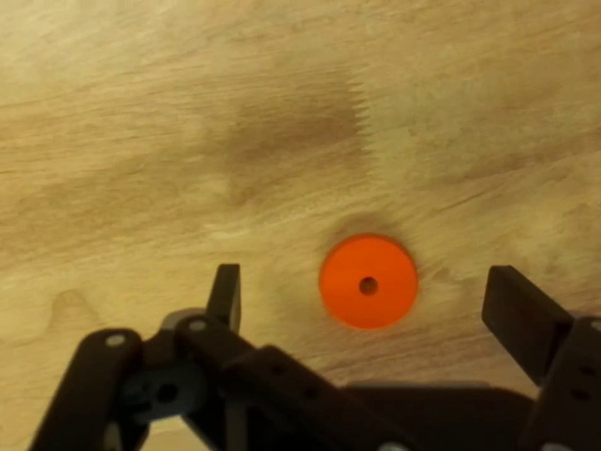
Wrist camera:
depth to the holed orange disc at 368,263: 17.5 cm
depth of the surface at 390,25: 17.1 cm
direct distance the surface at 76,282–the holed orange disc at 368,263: 12.1 cm
